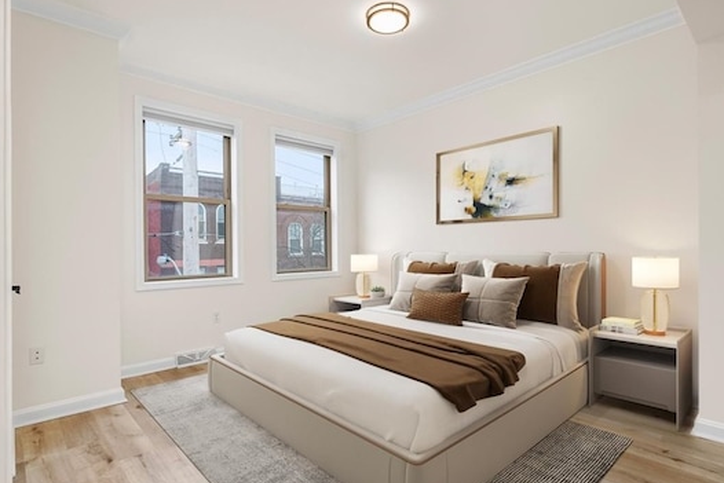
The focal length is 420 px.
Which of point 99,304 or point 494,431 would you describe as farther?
point 99,304

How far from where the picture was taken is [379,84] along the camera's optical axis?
13.5ft

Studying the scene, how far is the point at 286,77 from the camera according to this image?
395 centimetres

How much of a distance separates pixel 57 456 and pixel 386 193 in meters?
3.84

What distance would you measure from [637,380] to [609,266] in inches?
35.5

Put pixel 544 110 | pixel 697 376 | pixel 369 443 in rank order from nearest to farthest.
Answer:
pixel 369 443 < pixel 697 376 < pixel 544 110

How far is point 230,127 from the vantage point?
438 cm

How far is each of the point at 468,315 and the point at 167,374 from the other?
268 centimetres

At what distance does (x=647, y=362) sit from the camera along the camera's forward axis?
2.74 m

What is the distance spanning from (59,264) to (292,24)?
7.64ft

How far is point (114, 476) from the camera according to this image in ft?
6.98

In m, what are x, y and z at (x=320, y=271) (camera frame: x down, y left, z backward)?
(0.38, 0.51, -5.16)

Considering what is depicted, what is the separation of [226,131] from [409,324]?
279 cm

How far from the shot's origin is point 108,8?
9.37 ft

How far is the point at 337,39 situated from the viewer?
321 cm

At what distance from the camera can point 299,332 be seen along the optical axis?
2.90 meters

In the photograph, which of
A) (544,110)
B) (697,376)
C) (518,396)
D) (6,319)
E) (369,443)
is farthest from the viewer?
(544,110)

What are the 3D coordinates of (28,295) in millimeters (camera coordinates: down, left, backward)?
(354, 2191, -2796)

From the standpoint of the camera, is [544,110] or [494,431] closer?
[494,431]

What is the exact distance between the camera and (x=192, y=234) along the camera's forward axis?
4.25m

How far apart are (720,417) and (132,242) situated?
444cm

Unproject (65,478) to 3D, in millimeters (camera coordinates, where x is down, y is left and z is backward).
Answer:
(1191, 1489, -2123)
